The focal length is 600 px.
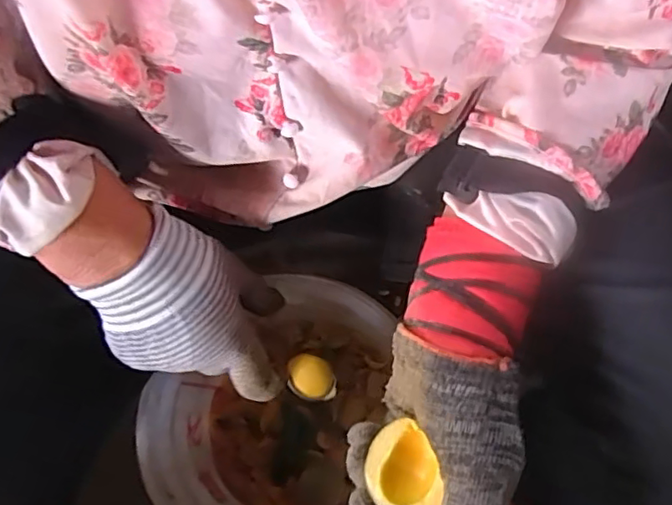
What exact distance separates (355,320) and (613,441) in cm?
41.7

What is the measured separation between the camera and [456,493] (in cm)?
29.0

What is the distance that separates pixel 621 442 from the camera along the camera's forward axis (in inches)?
12.70

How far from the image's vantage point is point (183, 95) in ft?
1.031

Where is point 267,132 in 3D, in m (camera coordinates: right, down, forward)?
(-0.038, -0.069, 0.340)

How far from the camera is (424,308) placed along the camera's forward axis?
0.324 meters

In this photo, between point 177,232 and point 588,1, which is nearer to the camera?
point 588,1

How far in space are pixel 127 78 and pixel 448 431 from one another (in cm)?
22.6

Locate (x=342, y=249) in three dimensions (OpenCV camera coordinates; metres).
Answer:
(0.010, -0.005, 0.765)

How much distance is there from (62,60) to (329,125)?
5.33 inches

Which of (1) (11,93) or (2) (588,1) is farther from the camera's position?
(1) (11,93)

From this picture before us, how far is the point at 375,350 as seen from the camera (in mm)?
738

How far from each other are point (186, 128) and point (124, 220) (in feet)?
0.205

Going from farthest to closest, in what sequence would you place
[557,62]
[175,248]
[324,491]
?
[324,491] > [175,248] > [557,62]

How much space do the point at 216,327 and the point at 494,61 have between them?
215mm

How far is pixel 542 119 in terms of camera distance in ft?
1.019

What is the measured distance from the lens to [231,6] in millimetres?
258

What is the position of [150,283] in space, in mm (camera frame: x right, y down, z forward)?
(-101, 16, 339)

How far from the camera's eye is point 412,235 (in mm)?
791

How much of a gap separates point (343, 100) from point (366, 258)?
452 millimetres

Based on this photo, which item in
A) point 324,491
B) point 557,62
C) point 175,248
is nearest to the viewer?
point 557,62

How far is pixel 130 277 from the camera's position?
1.097 feet

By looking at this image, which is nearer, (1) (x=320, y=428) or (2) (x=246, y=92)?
(2) (x=246, y=92)
